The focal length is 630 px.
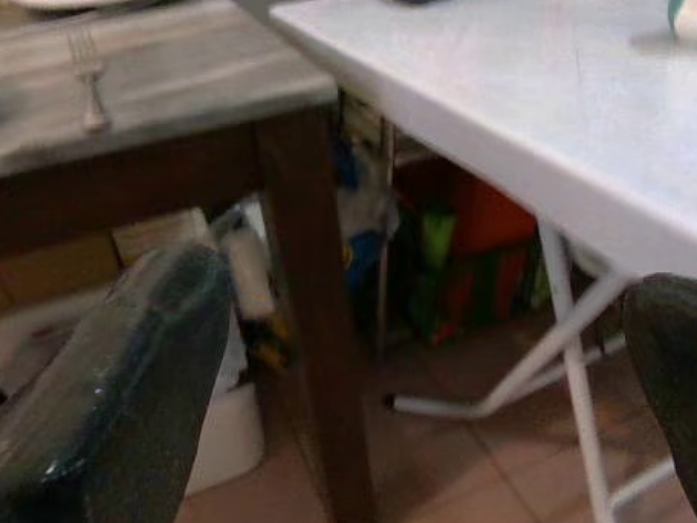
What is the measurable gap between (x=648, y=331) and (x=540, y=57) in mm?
460

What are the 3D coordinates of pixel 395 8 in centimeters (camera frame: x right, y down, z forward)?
(5.4, -28.9, 69.6)

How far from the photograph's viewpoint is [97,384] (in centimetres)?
6.5

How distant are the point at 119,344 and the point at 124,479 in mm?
14

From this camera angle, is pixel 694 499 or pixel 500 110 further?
pixel 500 110

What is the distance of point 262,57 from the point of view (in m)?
0.56

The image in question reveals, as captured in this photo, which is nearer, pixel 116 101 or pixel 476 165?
pixel 476 165

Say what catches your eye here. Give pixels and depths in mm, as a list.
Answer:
- fork (89, 74): 552 mm

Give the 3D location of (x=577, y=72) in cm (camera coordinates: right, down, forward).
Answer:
(17.6, -14.5, 46.0)

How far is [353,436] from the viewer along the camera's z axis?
787 millimetres

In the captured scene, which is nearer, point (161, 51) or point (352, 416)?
point (161, 51)

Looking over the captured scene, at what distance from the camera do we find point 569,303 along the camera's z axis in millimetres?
742

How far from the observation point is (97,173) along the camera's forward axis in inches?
18.99

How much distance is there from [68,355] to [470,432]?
3.457ft

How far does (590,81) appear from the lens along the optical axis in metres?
0.44

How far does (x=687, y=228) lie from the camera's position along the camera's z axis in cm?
27.6

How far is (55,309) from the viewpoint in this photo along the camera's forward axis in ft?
3.23

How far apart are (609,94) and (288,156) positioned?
0.26 m
